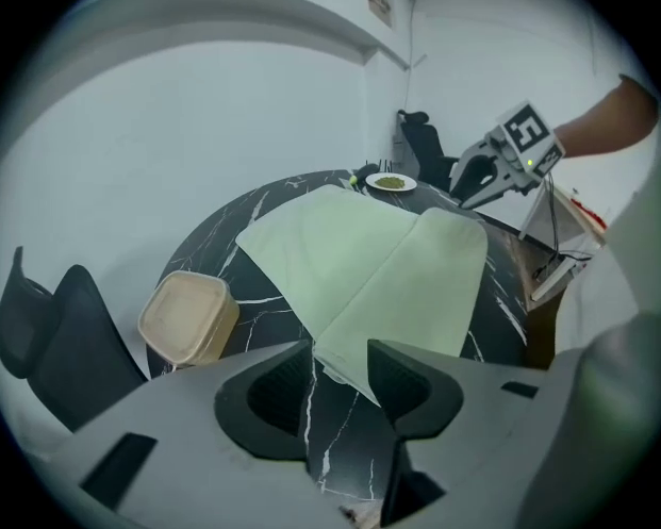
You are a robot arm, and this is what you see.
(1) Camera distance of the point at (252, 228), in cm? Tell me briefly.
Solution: The point at (252, 228) appears at a camera distance of 35.3 centimeters.
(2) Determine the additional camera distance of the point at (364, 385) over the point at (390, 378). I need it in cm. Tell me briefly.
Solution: Relative to the point at (390, 378), the point at (364, 385) is further back by 6.5 centimeters.
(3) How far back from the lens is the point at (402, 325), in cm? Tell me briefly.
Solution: Relative to the camera, the point at (402, 325) sits at a depth of 17.4 centimeters.
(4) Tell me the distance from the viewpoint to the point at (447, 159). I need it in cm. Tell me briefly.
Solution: In this image, the depth of the point at (447, 159) is roughly 87.1 centimeters.
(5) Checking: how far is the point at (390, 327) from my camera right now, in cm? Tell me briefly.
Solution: The point at (390, 327) lies at roughly 17.5 centimeters from the camera.
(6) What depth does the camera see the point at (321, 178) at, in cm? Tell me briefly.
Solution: The camera sees the point at (321, 178) at a depth of 53.7 centimeters.
